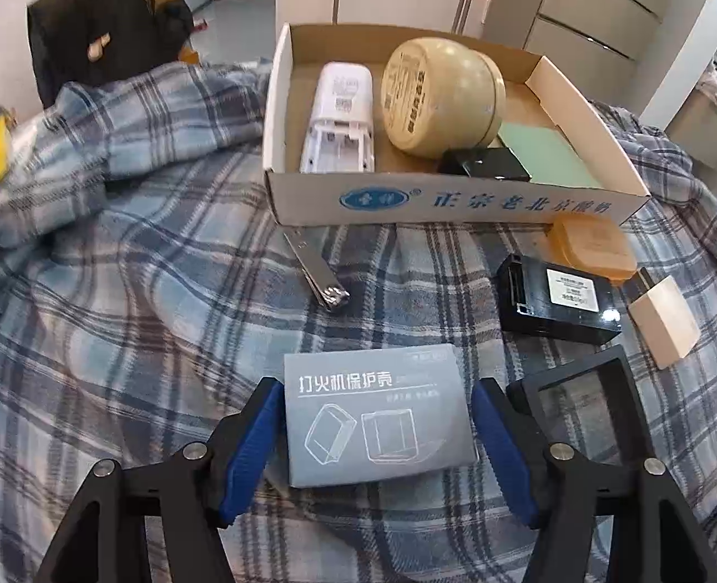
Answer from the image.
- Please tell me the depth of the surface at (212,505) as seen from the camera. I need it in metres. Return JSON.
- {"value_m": 0.060}
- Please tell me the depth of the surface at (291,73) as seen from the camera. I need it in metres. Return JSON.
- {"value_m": 0.228}
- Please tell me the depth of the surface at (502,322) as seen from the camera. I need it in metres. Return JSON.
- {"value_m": 0.146}
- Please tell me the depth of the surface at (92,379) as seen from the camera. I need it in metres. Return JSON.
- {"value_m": 0.108}
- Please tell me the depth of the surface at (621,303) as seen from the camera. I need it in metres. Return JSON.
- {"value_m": 0.166}
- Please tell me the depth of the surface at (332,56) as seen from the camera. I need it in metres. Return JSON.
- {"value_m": 0.236}
